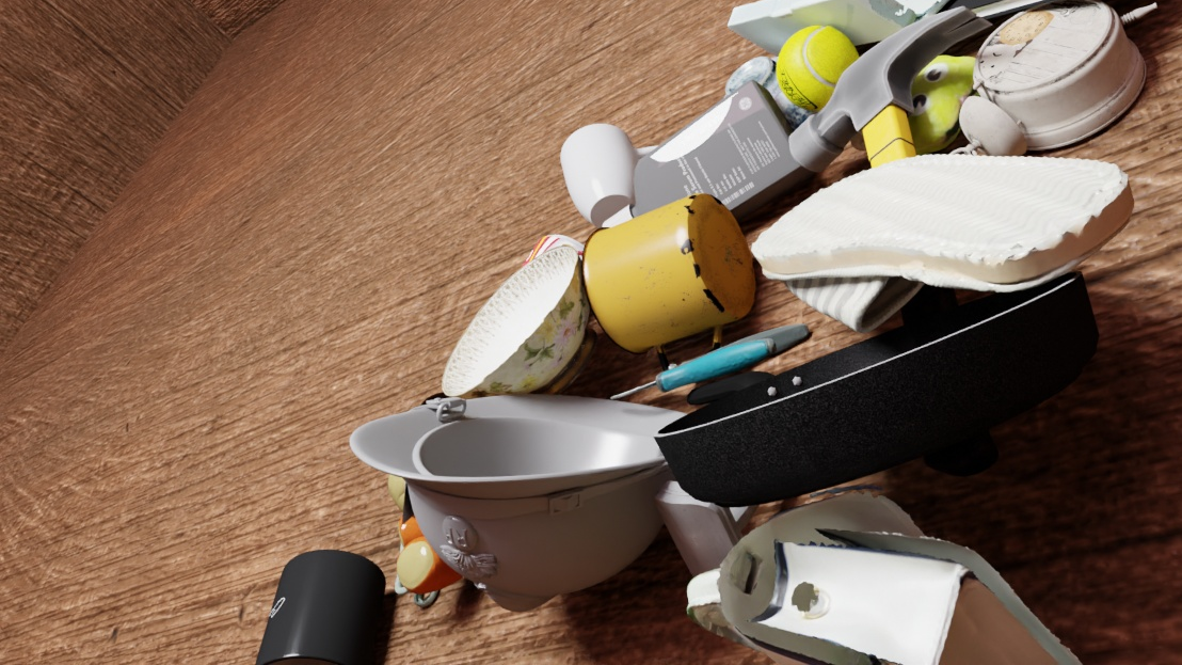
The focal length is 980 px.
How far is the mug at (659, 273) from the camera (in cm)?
72.4
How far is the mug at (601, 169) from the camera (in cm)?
91.3
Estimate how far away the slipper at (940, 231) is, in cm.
51.8
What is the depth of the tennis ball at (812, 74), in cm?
77.0
